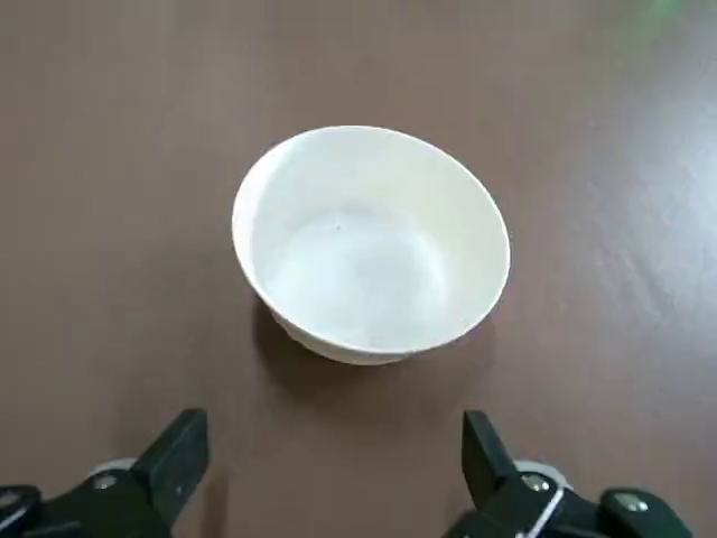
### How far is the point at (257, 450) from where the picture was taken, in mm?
The point at (257, 450) sits about 177 mm away.

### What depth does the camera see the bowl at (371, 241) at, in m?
0.235 m or so.

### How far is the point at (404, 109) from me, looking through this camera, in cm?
About 30.0 cm from the camera.

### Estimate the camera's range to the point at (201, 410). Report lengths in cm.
13.7 cm.

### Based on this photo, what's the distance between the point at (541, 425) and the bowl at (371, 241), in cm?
Approximately 12.3 cm.

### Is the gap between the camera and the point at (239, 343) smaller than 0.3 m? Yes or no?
yes

